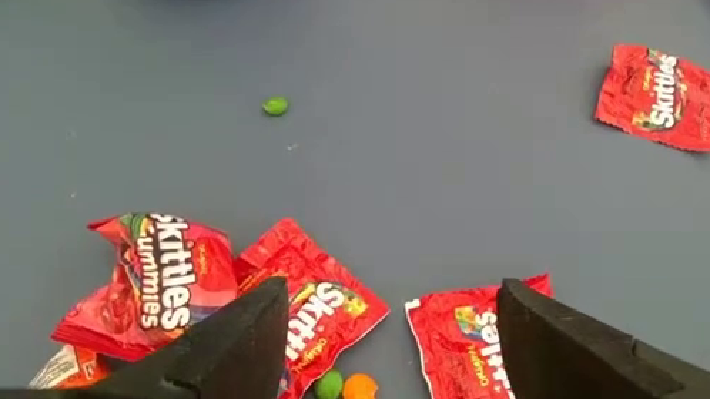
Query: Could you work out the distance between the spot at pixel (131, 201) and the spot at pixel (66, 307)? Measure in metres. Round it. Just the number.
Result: 0.06
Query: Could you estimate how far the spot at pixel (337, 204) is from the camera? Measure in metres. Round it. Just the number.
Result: 0.26
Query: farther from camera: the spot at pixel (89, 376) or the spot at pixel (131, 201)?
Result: spot at pixel (131, 201)
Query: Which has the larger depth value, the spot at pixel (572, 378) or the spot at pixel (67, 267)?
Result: spot at pixel (67, 267)
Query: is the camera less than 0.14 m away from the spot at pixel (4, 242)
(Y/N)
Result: N
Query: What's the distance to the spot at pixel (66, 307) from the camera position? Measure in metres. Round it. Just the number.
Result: 0.22
